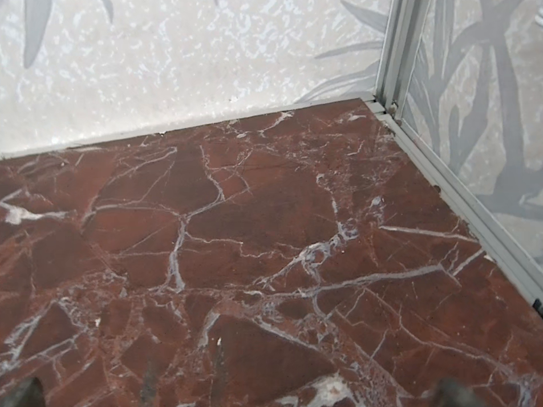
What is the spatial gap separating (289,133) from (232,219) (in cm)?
14.7

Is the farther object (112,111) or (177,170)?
(112,111)

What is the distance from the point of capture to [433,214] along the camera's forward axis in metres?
0.393

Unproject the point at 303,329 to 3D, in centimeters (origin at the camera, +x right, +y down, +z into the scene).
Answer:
(2.3, 9.1, 31.3)

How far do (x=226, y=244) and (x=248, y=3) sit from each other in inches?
11.06

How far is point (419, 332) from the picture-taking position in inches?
12.36

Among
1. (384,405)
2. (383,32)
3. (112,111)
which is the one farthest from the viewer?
(383,32)

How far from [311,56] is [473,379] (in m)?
0.390

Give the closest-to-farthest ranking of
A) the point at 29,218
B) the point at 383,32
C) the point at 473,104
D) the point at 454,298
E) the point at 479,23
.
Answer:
the point at 454,298 < the point at 29,218 < the point at 479,23 < the point at 473,104 < the point at 383,32

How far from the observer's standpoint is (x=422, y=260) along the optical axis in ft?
1.174

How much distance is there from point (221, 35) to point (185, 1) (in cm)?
5.8

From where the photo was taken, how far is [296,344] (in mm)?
304

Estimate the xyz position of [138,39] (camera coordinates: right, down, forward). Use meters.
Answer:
(-0.163, -0.188, 0.444)

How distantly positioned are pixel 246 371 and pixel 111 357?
10.4cm

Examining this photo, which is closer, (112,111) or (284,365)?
(284,365)

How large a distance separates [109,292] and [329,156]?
0.270 meters

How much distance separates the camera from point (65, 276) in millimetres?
338

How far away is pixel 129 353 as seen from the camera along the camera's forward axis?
295 mm

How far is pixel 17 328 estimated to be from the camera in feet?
0.997

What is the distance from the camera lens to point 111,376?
28.3 centimetres

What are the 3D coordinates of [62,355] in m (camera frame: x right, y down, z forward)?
(-0.162, 0.110, 0.291)

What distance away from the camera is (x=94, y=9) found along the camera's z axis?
16.11 inches
